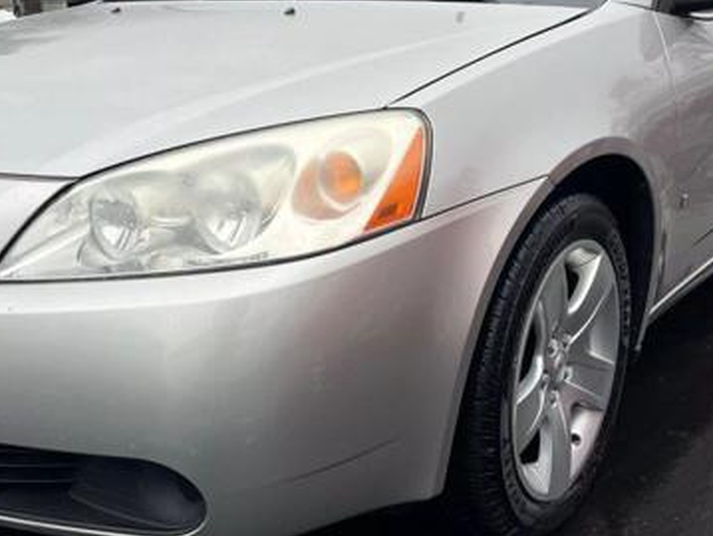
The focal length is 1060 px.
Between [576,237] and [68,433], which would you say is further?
[576,237]

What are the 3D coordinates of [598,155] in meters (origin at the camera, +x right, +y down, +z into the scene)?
(0.49, -0.23, 2.19)

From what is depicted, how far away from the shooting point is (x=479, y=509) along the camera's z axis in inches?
81.1

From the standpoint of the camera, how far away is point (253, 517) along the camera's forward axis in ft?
5.66

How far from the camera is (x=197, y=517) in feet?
5.66

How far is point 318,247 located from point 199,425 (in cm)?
33

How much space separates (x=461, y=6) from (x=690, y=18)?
613 millimetres

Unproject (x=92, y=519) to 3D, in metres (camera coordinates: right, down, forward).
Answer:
(-0.44, 0.41, 1.75)

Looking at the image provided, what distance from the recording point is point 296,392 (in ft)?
5.41

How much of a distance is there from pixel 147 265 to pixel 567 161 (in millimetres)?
863

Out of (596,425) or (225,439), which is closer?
(225,439)

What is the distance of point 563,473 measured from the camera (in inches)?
89.4

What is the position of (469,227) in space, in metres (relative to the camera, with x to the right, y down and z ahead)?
(0.19, -0.07, 1.84)

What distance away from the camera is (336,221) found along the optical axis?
5.60 feet

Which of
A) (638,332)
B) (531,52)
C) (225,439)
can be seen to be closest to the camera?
(225,439)

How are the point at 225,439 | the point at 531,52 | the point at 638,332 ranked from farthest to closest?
the point at 638,332, the point at 531,52, the point at 225,439

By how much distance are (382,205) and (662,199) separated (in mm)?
1001

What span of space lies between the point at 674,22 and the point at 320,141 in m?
1.23

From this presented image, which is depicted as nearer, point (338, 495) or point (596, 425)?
point (338, 495)

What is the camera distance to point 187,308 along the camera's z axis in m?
1.60

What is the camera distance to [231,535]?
1.74 metres

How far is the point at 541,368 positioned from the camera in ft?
7.14

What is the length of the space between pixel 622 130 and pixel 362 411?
92 centimetres
